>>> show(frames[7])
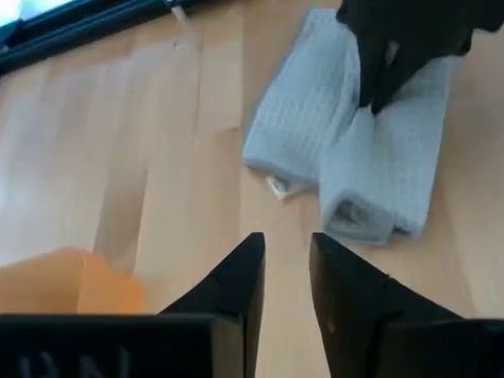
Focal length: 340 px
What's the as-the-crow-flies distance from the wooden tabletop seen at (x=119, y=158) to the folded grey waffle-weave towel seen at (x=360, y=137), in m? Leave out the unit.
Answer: 0.239
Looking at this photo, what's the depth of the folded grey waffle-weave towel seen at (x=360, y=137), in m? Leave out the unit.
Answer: 0.239
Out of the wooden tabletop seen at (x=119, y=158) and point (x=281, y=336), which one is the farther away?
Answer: wooden tabletop seen at (x=119, y=158)
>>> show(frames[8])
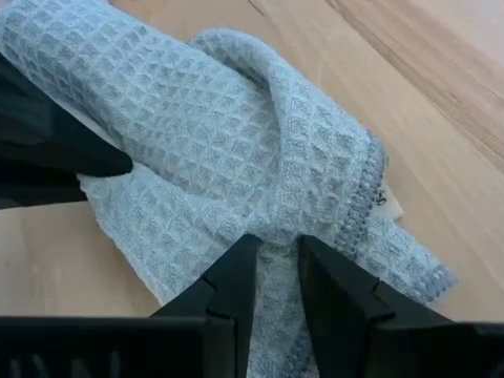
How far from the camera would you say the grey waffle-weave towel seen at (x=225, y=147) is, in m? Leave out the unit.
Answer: 0.122
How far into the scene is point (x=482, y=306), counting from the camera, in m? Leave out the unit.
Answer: 0.104
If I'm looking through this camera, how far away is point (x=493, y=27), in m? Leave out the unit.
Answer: 0.133
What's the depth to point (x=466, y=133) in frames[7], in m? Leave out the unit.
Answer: 0.232
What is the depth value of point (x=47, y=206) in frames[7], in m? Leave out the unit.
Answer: 0.352
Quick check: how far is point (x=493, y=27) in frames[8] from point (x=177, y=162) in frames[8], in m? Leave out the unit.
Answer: 0.134
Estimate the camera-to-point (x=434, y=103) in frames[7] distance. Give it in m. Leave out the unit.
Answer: 0.235
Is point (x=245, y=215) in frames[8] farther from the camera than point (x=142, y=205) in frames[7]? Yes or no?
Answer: No
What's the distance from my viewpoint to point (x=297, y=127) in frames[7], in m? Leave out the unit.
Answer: 0.271
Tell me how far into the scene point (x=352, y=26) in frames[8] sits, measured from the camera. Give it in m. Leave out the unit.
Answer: 0.156
